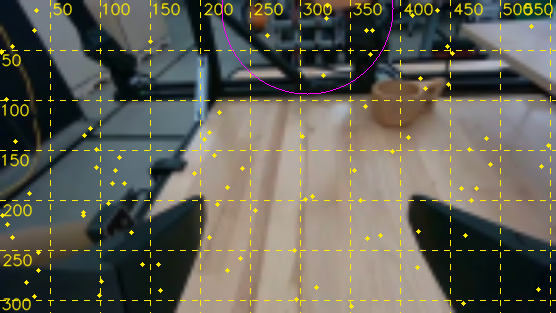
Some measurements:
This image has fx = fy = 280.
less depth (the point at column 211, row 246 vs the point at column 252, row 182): the point at column 211, row 246
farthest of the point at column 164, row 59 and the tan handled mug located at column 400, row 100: the point at column 164, row 59
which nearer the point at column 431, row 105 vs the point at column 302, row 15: the point at column 431, row 105
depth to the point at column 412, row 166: 0.445 metres
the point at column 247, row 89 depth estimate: 0.690 metres
